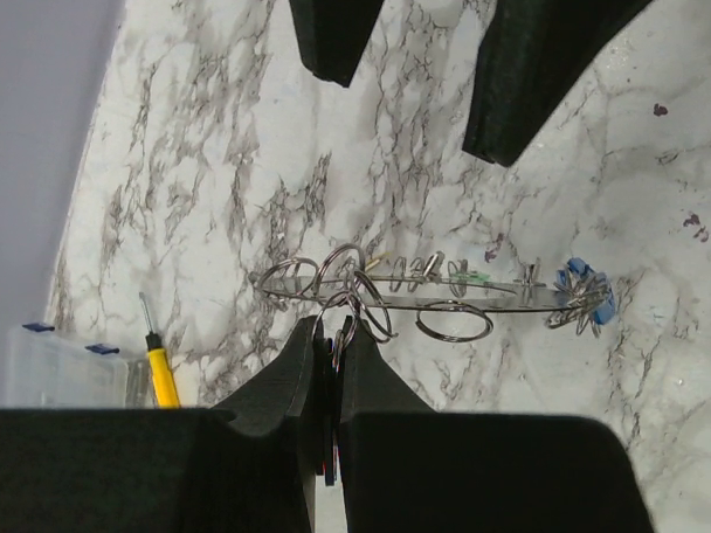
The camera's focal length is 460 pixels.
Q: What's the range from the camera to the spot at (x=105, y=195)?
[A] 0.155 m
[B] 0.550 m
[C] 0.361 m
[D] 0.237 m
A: B
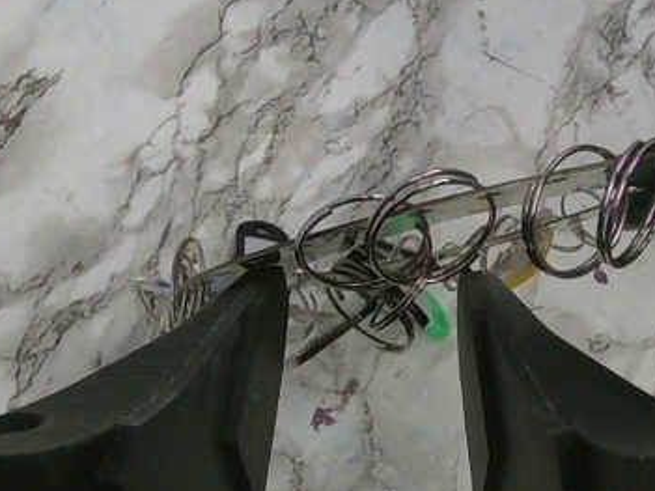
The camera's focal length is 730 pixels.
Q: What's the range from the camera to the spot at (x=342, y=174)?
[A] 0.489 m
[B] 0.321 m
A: B
